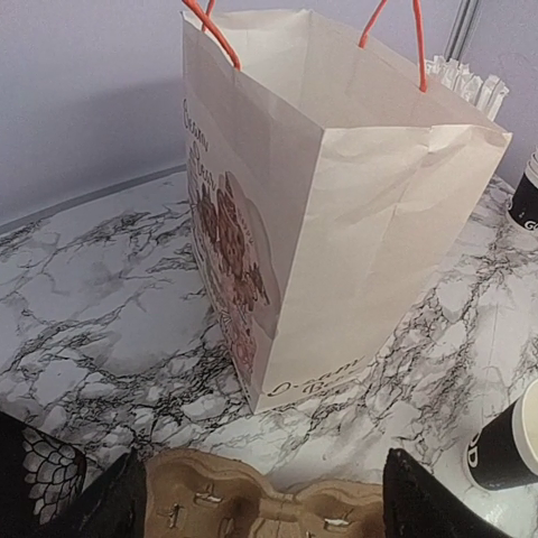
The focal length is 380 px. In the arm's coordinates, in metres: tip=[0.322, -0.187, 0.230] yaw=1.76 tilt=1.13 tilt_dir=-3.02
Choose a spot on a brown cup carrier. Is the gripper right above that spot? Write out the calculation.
Brown cup carrier: pixel (202, 493)
Spot straight below the gripper: (231, 519)
Error right in the image ≈ -0.024 m
Error up in the image ≈ 0.021 m
Image right, in the arm's axes = (cos(yaw), sin(yaw)) = (cos(1.76), sin(1.76)) = (-0.188, 0.982)
Image up, in the arm's axes = (-sin(yaw), cos(yaw)) = (-0.982, -0.188)
Move = error right × image right + error up × image up = -0.024 × (-0.188, 0.982) + 0.021 × (-0.982, -0.188) = (-0.016, -0.028) m
Goal = tip + move = (0.322, -0.187) + (-0.016, -0.028) = (0.306, -0.215) m
Length of the move = √((-0.016)² + (-0.028)²) = 0.032 m
Lined up (within 0.02 m)? 0.032 ≥ 0.02, so no
